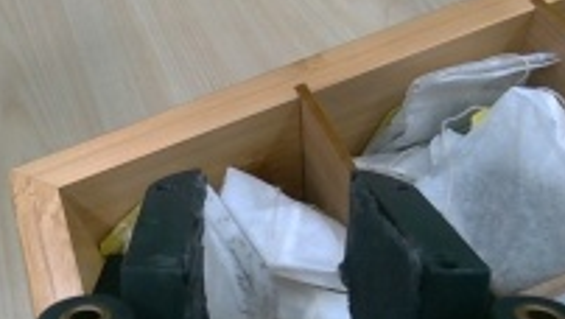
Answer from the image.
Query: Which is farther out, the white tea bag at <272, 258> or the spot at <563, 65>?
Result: The spot at <563, 65>
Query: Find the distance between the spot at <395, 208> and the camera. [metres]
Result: 0.088 metres
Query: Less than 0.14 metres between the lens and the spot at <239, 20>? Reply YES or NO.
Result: NO
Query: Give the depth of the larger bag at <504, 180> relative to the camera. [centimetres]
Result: 14.5 centimetres
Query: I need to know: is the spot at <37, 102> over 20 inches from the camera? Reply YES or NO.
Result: NO
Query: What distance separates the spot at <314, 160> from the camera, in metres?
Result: 0.167 metres
